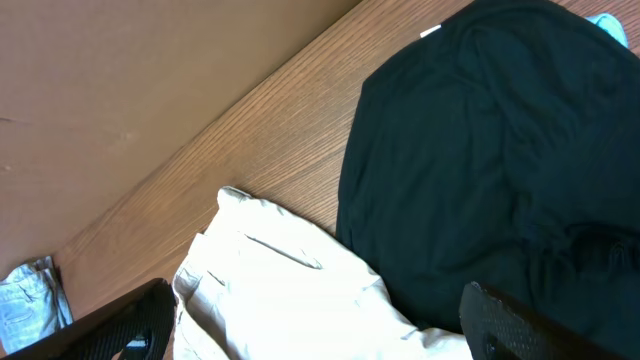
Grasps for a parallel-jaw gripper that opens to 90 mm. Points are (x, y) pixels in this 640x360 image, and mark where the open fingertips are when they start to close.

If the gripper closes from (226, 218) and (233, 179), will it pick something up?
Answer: Yes

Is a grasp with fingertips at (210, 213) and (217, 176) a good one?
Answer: No

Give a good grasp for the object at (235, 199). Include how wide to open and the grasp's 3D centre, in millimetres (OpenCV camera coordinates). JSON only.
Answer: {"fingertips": [[229, 215], [232, 181]], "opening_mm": 54, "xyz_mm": [-138, 32, 521]}

